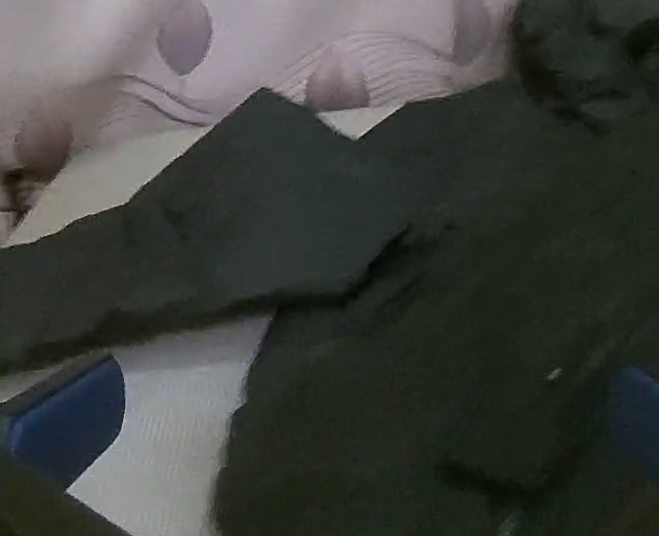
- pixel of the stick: Not in frame.
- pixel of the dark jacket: (642, 235)
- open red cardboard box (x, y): Open red cardboard box not found.
